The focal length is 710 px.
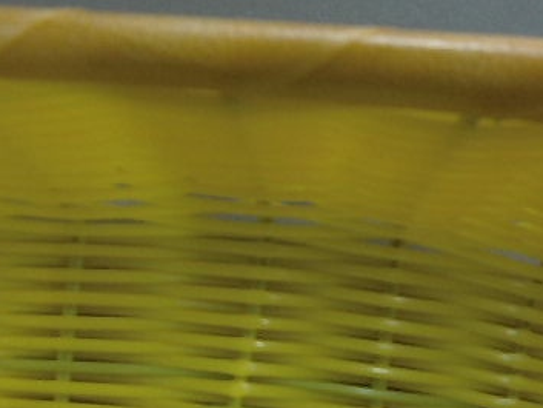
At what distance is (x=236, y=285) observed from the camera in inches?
6.52

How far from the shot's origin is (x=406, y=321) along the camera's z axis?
16.0 cm

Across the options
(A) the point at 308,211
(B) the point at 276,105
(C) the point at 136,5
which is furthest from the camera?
(C) the point at 136,5

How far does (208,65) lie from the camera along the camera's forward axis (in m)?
0.108

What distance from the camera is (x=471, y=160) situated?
4.86 inches

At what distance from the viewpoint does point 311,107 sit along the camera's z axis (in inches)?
4.44

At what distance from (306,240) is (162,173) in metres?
0.035

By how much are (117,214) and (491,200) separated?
8.3 cm

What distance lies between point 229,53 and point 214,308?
7.5 centimetres

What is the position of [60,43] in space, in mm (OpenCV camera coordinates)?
(-30, -23, 109)

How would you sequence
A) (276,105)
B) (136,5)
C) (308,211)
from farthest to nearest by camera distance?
(136,5) → (308,211) → (276,105)

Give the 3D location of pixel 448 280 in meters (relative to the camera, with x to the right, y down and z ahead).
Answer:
(0.040, 0.017, 0.159)

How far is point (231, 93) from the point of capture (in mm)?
112

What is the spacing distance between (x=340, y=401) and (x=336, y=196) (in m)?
0.049

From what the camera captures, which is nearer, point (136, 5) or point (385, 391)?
point (385, 391)

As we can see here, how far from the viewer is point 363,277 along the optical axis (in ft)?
0.529

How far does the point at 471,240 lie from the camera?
6.10 inches

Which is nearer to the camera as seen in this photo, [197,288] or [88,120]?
[88,120]

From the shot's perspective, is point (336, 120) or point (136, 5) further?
point (136, 5)

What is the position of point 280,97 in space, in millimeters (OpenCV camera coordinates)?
(2, -16, 111)

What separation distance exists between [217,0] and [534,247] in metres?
0.095

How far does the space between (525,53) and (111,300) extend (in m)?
0.109

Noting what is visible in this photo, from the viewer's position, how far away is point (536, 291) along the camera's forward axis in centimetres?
15.6
